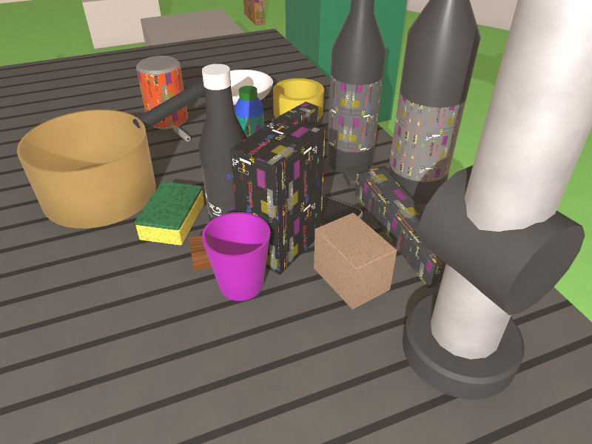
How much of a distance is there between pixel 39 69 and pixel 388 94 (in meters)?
1.843

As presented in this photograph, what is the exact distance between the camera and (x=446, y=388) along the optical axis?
0.488 meters

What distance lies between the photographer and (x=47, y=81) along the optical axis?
1.064 meters

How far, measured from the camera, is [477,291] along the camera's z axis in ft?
1.417

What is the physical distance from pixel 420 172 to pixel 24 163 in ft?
1.739

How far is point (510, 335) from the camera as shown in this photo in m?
0.510

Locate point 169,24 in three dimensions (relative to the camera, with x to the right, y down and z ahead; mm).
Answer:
(-676, -1050, 2659)

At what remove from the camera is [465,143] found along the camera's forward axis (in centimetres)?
251.9

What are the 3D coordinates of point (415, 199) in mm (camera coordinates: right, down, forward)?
(175, -33, 731)

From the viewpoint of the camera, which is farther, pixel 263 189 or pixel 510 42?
pixel 263 189

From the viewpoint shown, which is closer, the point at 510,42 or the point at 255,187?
the point at 510,42

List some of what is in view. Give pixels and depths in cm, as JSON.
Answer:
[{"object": "box", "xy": [282, 185], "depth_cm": 54.4}, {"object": "cup", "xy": [235, 240], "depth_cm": 60.5}, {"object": "sponge", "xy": [170, 213], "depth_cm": 66.6}]

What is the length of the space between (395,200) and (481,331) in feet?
0.843

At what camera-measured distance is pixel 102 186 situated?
0.658 m

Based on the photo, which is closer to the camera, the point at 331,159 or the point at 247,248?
the point at 247,248

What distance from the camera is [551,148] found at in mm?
335

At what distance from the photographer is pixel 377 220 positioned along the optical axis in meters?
0.696

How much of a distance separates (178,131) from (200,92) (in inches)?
4.77
